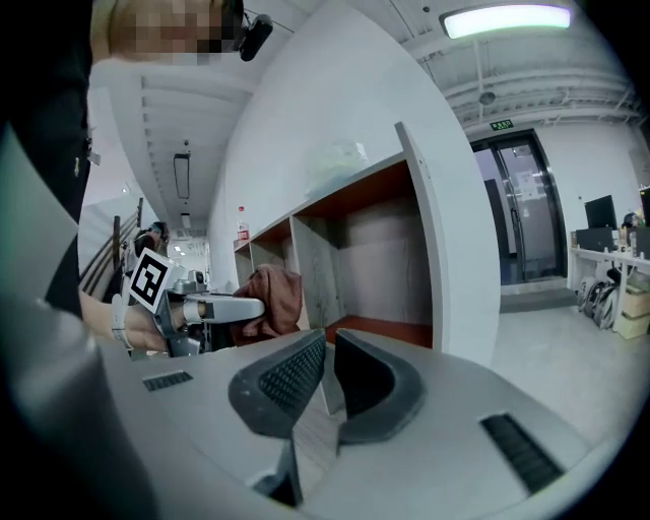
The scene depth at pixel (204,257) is 3444 mm.
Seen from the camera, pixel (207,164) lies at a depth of 2052 mm.
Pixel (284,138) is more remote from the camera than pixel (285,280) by 367 mm.
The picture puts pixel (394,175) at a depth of 198 mm.
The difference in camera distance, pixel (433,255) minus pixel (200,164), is -1842 mm.
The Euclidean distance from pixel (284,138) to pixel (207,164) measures 2664 mm.
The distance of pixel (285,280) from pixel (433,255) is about 191 mm.
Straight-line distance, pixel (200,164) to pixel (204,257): 2447 mm.
